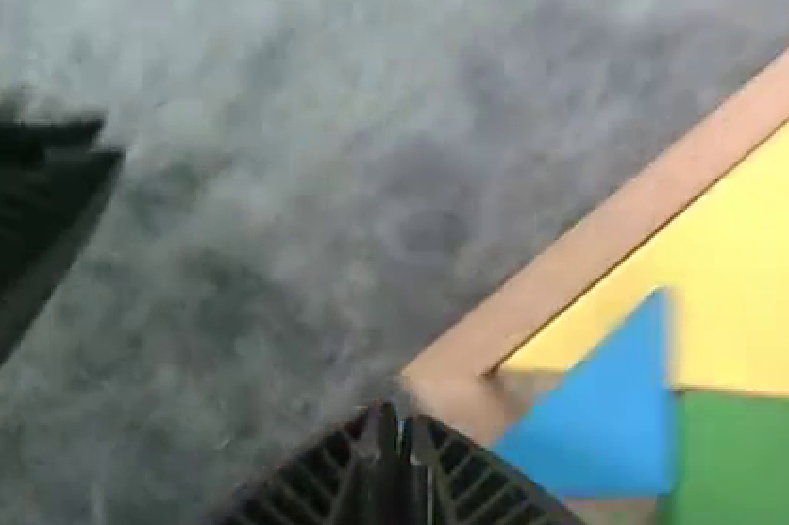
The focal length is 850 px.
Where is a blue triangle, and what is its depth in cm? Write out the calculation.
Position in the image: (595, 416)
Edges: (578, 365), (677, 472)
Span in pixels = √((677 − 578)² + (472 − 365)²) = 146 px
True span ≈ 2.5 cm
Distance = focal length × true span / span in pixels = 850 × 2.5 / 146 = 14.6 cm
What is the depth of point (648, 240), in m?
0.155
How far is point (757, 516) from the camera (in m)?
0.150
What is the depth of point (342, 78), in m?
0.162
